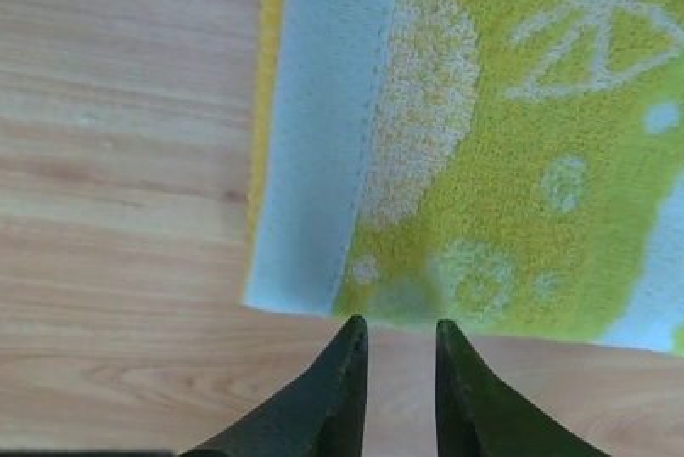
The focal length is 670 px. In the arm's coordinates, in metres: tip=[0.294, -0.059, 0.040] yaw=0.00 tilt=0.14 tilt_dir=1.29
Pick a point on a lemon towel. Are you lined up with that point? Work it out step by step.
Lemon towel: pixel (599, 89)
Spot straight below the gripper: (397, 269)
Gap right in the picture ≈ 0.042 m
Gap up in the picture ≈ 0.047 m
Picture right, in the arm's axes = (cos(yaw), sin(yaw)) = (cos(0.00), sin(0.00)) = (1.000, 0.000)
Picture up, in the arm's axes = (-sin(yaw), cos(yaw)) = (0.000, 1.000)
Move = gap right · picture right + gap up · picture up = 0.042 · (1.000, 0.000) + 0.047 · (0.000, 1.000) = (0.042, 0.047) m
Target = tip + move = (0.294, -0.059) + (0.042, 0.047) = (0.336, -0.012) m
Distance to move = √(0.042² + 0.047²) = 0.063 m
Lined up (within 0.02 m)? 0.063 ≥ 0.02, so no
